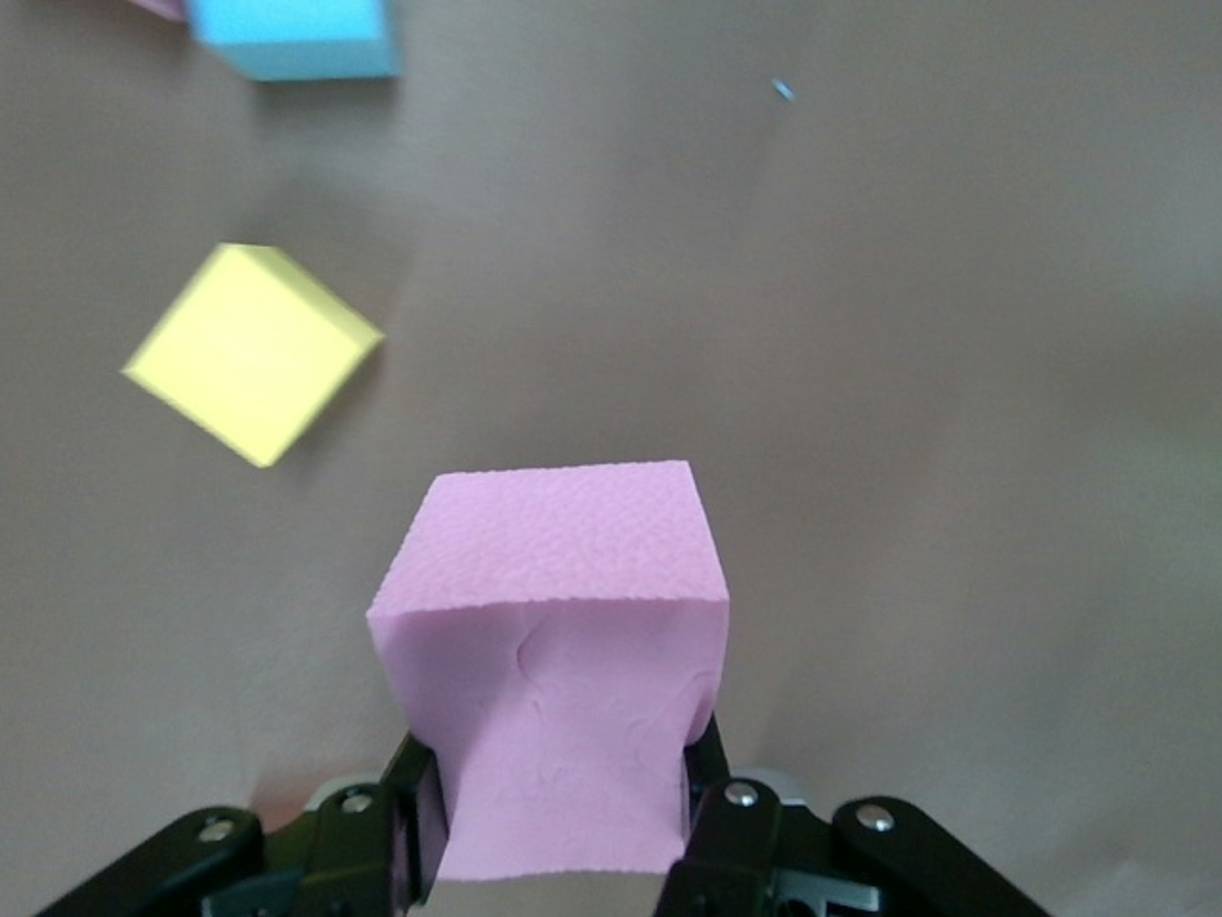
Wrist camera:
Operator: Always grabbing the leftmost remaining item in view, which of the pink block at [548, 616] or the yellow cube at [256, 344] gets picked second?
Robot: The pink block
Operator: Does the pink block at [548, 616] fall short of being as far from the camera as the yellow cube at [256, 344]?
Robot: Yes
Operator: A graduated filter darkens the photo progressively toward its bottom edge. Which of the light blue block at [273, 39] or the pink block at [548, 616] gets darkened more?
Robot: The pink block
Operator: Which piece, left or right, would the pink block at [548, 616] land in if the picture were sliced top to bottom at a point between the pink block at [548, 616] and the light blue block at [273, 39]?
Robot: Right
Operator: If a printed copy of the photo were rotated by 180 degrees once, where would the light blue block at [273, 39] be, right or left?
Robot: Right
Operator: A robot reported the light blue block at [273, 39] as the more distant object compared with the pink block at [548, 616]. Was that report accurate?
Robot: Yes
